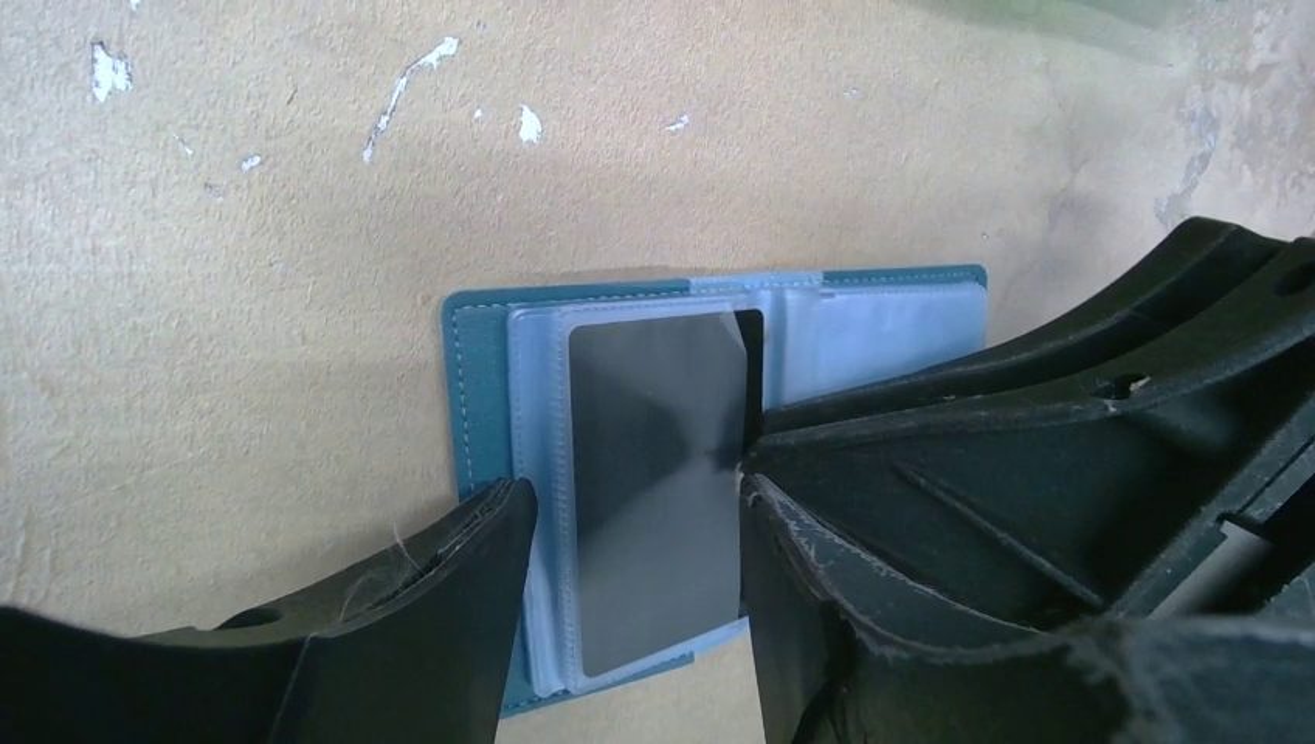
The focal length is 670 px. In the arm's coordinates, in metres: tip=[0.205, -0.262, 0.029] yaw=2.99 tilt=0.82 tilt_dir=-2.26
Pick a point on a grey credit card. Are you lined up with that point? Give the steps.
Grey credit card: pixel (659, 368)
Where the gripper would land, going straight down: (605, 473)
Offset right in the picture ≈ 0.013 m
Offset up in the picture ≈ 0.025 m
Picture right, in the arm's axes = (cos(yaw), sin(yaw)) = (cos(2.99), sin(2.99)) = (-0.989, 0.151)
Picture up, in the arm's axes = (-sin(yaw), cos(yaw)) = (-0.151, -0.989)
Move = offset right · picture right + offset up · picture up = 0.013 · (-0.989, 0.151) + 0.025 · (-0.151, -0.989) = (-0.017, -0.023) m
Goal = tip + move = (0.205, -0.262) + (-0.017, -0.023) = (0.188, -0.285) m
Distance to move = √((-0.017)² + (-0.023)²) = 0.029 m
Lined up (within 0.02 m)? 0.029 ≥ 0.02, so no
